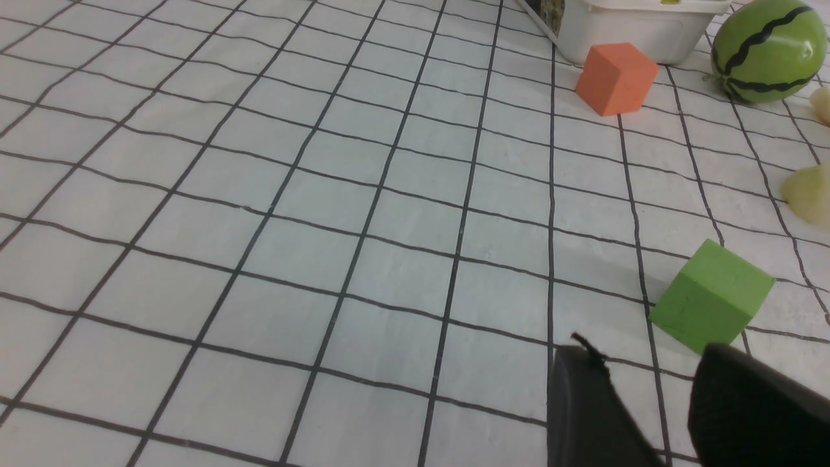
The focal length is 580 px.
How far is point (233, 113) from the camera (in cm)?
34.2
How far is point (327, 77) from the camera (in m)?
0.391
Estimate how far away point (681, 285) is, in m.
0.264
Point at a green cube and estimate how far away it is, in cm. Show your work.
Location: (709, 298)
Edges: (680, 342), (743, 259)
Span in pixels = sqrt((743 - 680)^2 + (342 - 259)^2) = 104 px
Real span ≈ 4.8 cm
Depth = focal length * real span / span in pixels = 580 * 4.8 / 104 = 26.8 cm
